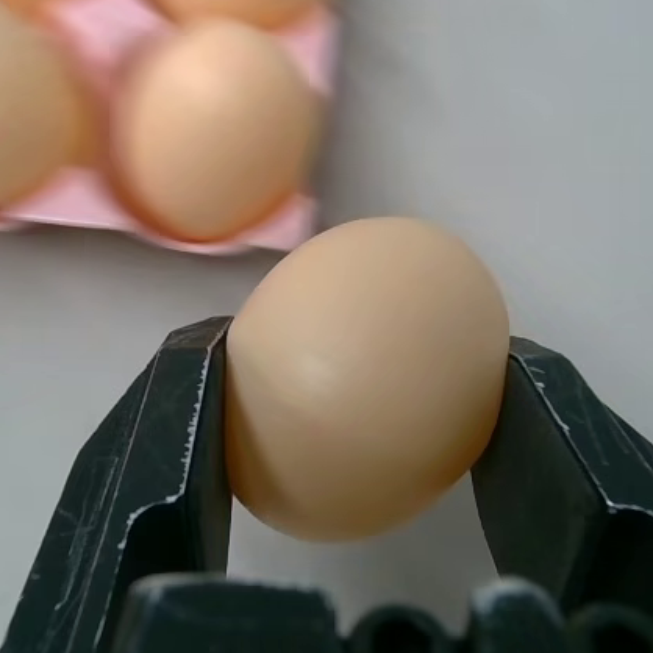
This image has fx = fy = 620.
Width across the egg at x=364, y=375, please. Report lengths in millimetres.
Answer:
Looks like 36 millimetres.
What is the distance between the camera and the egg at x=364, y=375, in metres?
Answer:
It's 0.072 metres away.
